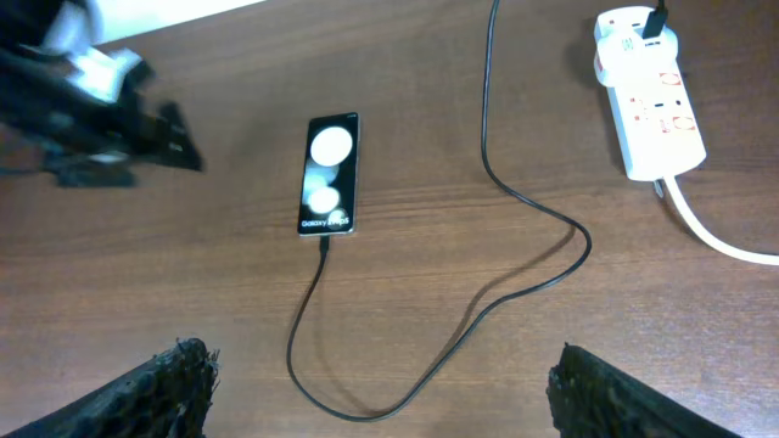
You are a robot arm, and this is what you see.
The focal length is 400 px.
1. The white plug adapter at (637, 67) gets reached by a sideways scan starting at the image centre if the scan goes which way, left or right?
Right.
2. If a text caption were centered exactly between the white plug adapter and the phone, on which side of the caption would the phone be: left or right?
Left.
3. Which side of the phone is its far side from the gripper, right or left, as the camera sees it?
Left.
